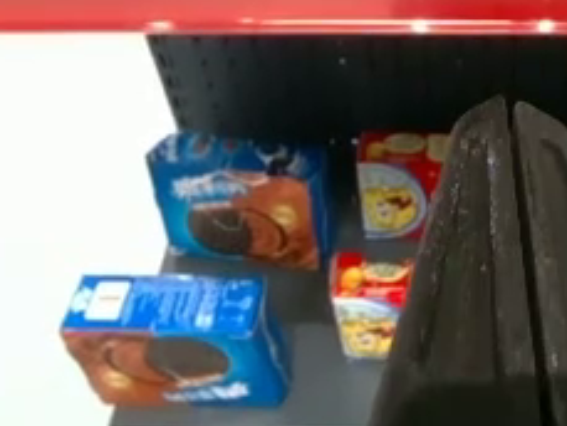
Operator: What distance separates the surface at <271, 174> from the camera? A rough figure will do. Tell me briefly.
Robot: From the viewpoint of this photo, the surface at <271, 174> is 59 centimeters away.
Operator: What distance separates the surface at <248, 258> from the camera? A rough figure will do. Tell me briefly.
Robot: From the viewpoint of this photo, the surface at <248, 258> is 65 centimeters away.
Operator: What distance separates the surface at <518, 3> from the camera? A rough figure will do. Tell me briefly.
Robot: From the viewpoint of this photo, the surface at <518, 3> is 26 centimeters away.
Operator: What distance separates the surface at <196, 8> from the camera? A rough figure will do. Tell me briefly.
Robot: From the viewpoint of this photo, the surface at <196, 8> is 29 centimeters away.
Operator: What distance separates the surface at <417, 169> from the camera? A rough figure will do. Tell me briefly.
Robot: From the viewpoint of this photo, the surface at <417, 169> is 57 centimeters away.
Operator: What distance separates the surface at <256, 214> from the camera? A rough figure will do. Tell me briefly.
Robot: From the viewpoint of this photo, the surface at <256, 214> is 61 centimeters away.
